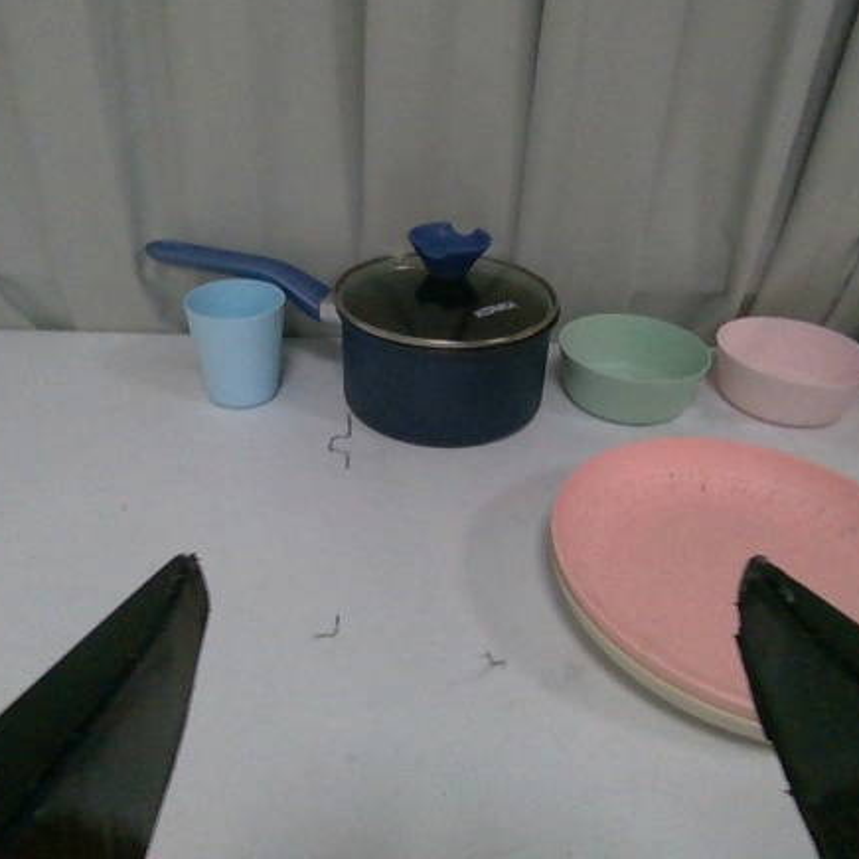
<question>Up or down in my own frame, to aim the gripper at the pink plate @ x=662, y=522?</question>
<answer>down</answer>
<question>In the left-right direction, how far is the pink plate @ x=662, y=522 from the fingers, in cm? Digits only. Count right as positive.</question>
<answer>16.9</answer>
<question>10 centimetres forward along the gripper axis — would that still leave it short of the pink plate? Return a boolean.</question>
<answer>True</answer>
